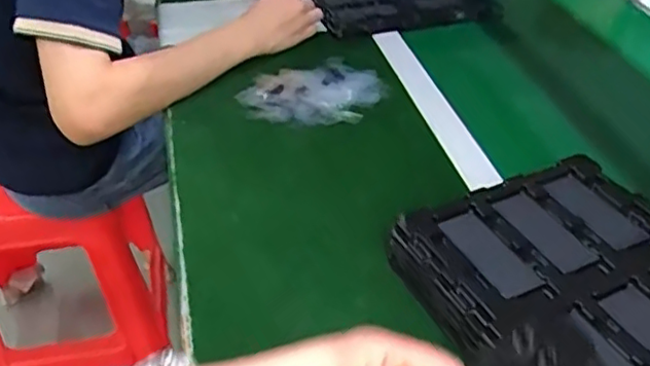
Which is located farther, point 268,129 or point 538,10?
point 538,10

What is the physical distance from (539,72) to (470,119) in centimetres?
13.0

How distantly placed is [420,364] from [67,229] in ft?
3.088

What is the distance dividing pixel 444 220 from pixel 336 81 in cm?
32.8

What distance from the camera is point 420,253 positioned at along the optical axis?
0.541 m

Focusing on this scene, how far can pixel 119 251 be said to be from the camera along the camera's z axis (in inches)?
58.69

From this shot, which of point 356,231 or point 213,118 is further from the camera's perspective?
point 213,118

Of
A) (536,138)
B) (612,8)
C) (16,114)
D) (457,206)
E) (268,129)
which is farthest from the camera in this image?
(612,8)

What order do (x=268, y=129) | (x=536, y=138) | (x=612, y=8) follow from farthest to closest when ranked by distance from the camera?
(x=612, y=8) > (x=536, y=138) > (x=268, y=129)

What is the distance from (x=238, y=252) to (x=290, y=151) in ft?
0.513

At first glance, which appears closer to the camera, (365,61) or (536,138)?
(365,61)

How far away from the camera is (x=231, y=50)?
0.855 metres

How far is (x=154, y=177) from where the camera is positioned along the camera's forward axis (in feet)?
3.664

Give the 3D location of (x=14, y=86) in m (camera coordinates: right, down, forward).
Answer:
(-0.398, -0.123, 0.847)

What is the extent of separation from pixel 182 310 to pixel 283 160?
0.700 feet

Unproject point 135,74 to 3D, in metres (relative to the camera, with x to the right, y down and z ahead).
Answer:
(-0.223, -0.128, 0.776)

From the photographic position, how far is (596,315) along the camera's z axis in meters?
0.488

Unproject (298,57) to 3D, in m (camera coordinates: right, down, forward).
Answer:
(-0.036, -0.173, 0.908)

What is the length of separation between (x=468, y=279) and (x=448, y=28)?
575 mm

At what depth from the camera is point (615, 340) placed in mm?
472

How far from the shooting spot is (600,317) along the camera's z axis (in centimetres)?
48.6

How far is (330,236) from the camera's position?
618 mm

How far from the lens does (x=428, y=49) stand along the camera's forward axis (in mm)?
998
